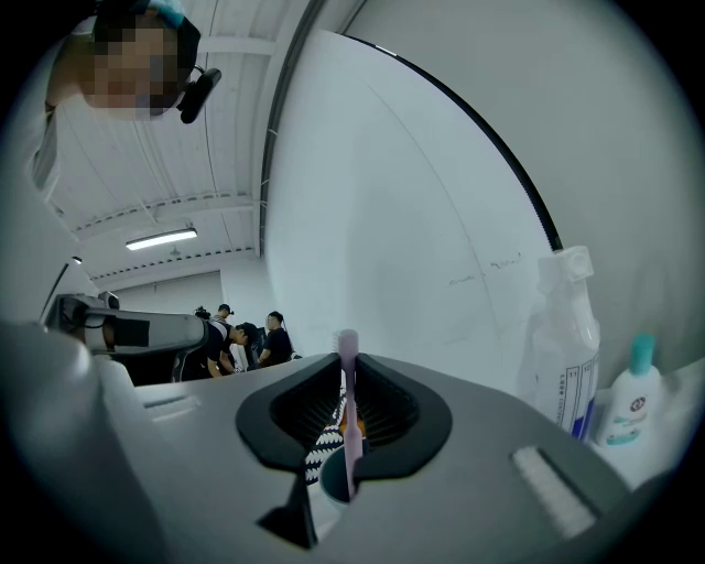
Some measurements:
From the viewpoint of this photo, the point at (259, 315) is 368.3 centimetres away.
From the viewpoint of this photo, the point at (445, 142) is 20.6 centimetres away.
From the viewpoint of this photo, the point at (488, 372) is 20.4 centimetres away.
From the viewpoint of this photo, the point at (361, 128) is 35.1 centimetres away.
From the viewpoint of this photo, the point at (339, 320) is 64.6 centimetres away.
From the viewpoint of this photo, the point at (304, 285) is 102.0 centimetres away.
